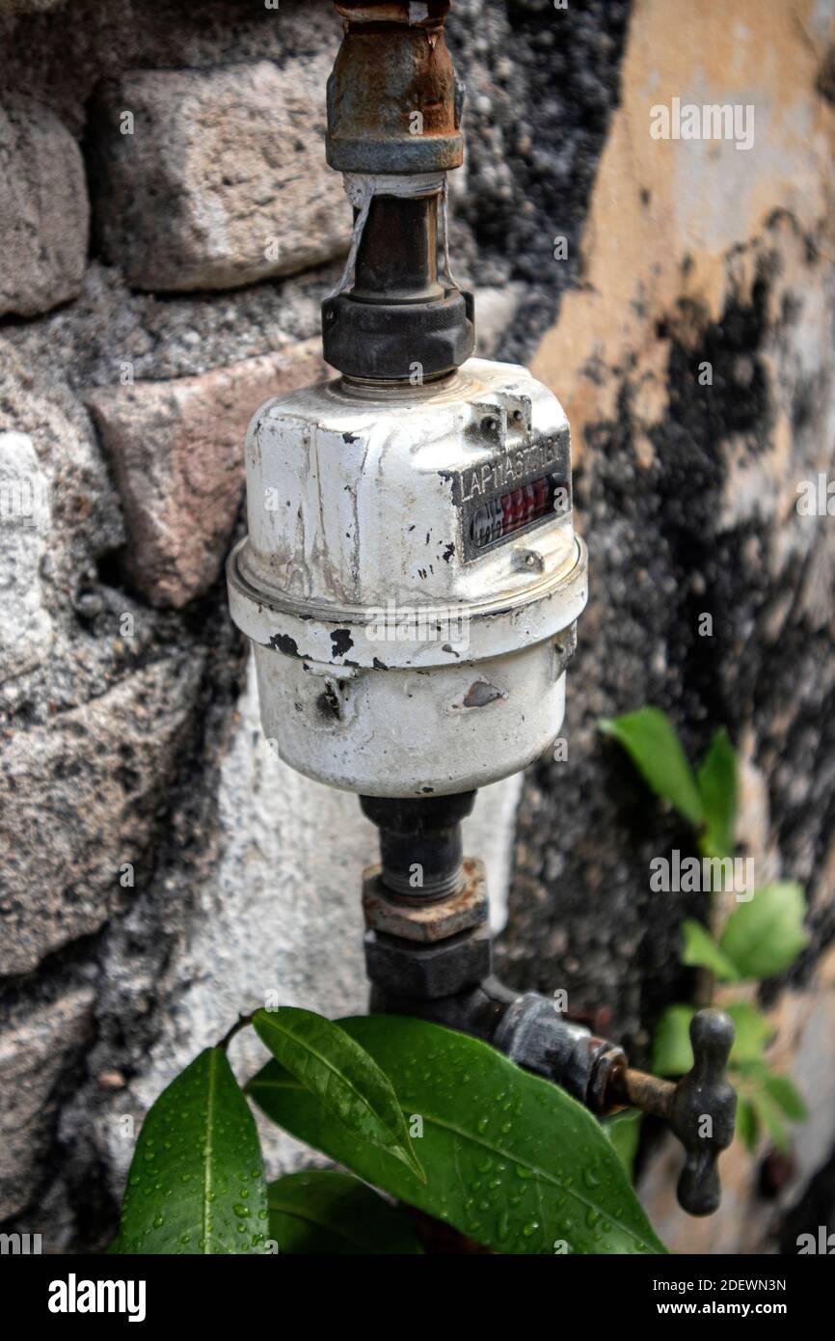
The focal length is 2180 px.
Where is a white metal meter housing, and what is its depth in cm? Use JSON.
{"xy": [409, 580], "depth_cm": 58.3}
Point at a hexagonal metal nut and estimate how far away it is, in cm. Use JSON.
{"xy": [428, 963], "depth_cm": 67.7}
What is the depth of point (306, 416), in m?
0.588
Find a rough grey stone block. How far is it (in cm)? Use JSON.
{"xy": [217, 176], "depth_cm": 66.6}
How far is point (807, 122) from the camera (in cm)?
86.8
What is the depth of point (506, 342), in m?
0.770
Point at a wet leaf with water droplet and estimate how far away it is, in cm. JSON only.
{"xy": [476, 1152], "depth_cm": 63.5}
